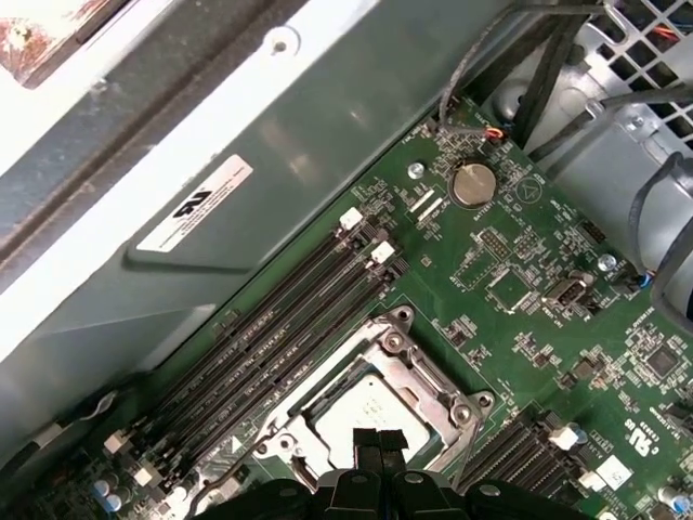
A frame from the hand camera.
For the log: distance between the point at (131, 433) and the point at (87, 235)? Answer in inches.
Approximately 6.7in
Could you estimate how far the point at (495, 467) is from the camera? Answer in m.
Approximately 0.198m
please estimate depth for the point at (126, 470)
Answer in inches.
Approximately 8.2in
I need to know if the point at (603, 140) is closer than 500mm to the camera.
Yes
